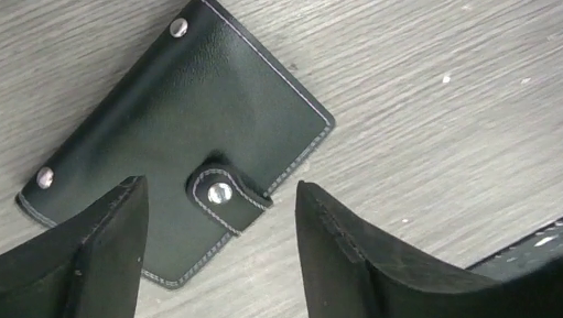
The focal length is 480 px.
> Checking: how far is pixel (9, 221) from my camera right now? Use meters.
0.179 m
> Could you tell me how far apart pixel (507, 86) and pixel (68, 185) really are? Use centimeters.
21.3 cm
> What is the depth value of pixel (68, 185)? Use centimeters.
16.8 cm
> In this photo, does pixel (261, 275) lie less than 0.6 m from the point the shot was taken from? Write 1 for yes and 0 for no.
1
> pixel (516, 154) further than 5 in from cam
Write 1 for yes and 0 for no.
1
